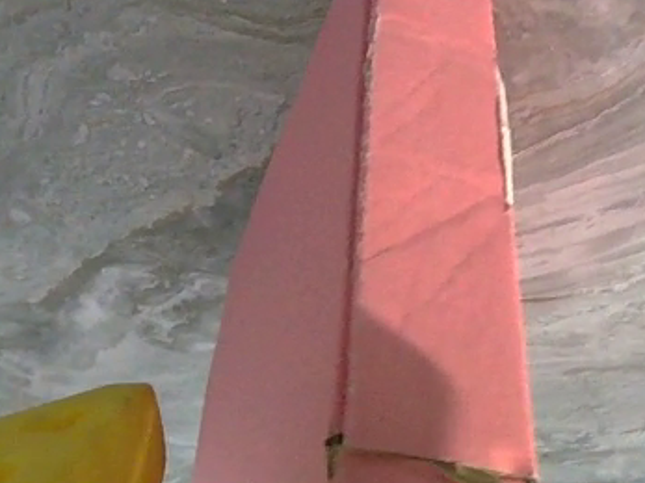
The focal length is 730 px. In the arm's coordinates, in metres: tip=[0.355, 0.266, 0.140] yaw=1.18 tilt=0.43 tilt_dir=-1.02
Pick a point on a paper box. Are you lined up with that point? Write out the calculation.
Paper box: at (428, 251)
Spot straight below the gripper: (410, 414)
Offset right in the picture ~ -0.004 m
Offset up in the picture ~ 0.002 m
Picture right, in the arm's axes = (cos(yaw), sin(yaw)) = (cos(1.18), sin(1.18)) = (0.381, 0.925)
Picture up, in the arm's axes = (-sin(yaw), cos(yaw)) = (-0.925, 0.381)
Move = offset right * picture right + offset up * picture up = -0.004 * (0.381, 0.925) + 0.002 * (-0.925, 0.381) = (-0.003, -0.003) m
New position = tip + move = (0.355, 0.266) + (-0.003, -0.003) = (0.352, 0.263) m
Length of the move = sqrt((-0.003)**2 + (-0.003)**2) = 0.004 m
Lined up (within 0.02 m)? 0.004 < 0.02, so yes
